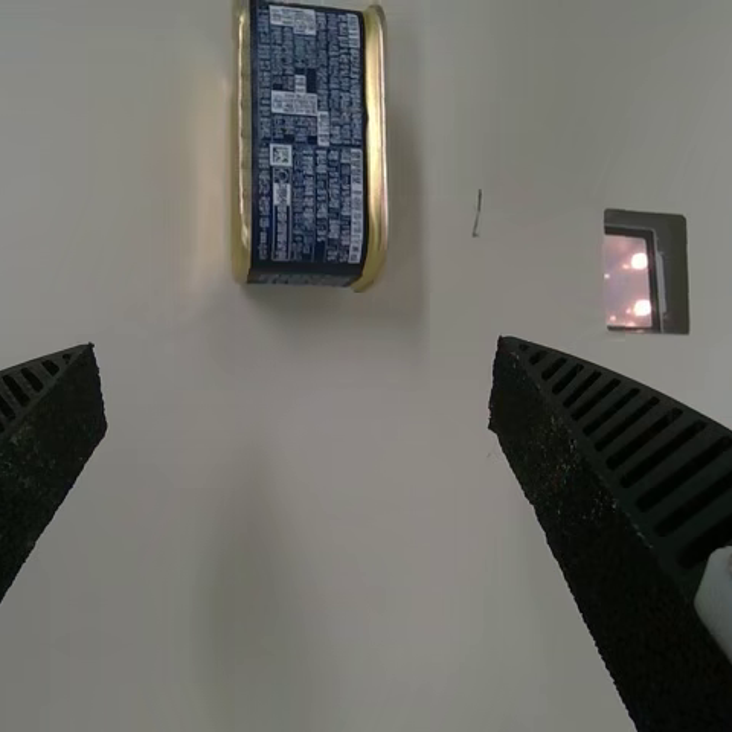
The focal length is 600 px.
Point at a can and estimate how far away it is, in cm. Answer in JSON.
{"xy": [310, 110], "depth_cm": 19.8}
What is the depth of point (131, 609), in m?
0.228
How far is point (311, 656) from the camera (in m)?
0.244
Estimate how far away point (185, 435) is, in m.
0.237
